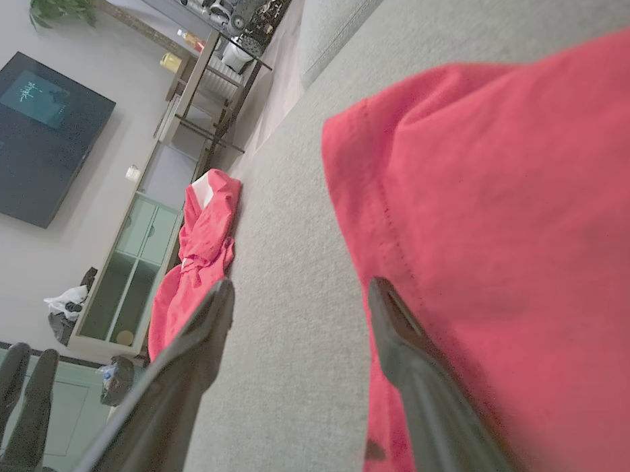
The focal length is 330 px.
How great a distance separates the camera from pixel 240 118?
2770 mm

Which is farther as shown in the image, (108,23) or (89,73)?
(108,23)

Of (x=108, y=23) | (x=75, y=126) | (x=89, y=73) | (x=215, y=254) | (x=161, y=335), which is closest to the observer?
(x=215, y=254)

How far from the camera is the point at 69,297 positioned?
68.18 inches

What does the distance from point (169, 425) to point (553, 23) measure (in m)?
0.18

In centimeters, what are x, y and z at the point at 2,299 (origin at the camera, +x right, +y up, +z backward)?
(-179.9, -36.2, -175.0)

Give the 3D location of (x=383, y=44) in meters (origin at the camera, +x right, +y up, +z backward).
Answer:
(0.048, 0.136, -0.249)

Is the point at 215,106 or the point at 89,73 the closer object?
the point at 89,73

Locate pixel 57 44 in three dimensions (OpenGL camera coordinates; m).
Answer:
(-2.069, 1.552, -2.615)

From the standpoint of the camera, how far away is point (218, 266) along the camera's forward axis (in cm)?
33.7

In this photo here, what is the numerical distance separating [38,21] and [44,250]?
1952 millimetres

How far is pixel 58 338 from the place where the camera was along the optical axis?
66.04 inches

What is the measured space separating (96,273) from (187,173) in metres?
0.99

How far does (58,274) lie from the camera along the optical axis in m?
1.98

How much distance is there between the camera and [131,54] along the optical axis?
3.05 metres

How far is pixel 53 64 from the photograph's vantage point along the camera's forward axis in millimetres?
2528

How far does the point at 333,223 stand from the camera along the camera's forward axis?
20.6cm

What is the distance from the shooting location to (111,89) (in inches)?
109.20

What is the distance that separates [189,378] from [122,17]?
12.787ft

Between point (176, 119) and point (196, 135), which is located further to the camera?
point (196, 135)

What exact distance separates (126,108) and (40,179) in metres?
1.02

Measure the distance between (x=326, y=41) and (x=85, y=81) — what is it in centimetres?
299.3

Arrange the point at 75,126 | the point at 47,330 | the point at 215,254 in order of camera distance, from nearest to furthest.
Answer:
1. the point at 215,254
2. the point at 47,330
3. the point at 75,126
